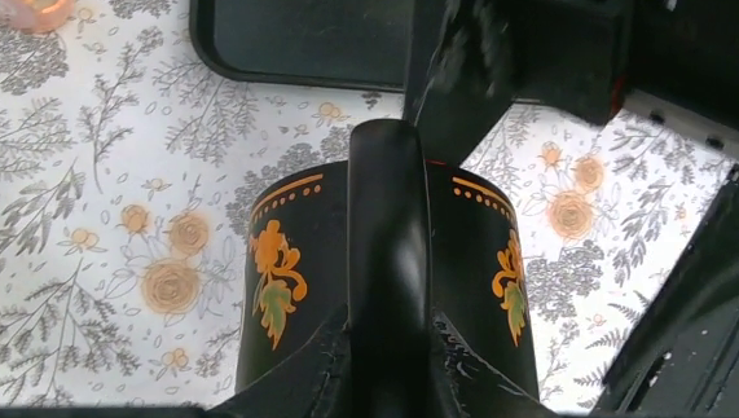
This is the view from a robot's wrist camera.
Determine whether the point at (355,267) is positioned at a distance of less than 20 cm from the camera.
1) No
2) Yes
2) Yes
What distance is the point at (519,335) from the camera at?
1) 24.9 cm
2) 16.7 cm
2) 16.7 cm
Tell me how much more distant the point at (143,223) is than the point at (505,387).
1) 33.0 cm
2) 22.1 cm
1) 33.0 cm
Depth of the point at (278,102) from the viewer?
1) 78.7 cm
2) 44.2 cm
2) 44.2 cm
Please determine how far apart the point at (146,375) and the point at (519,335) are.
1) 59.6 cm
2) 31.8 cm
2) 31.8 cm
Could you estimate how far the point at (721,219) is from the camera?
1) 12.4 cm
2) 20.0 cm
1) 12.4 cm
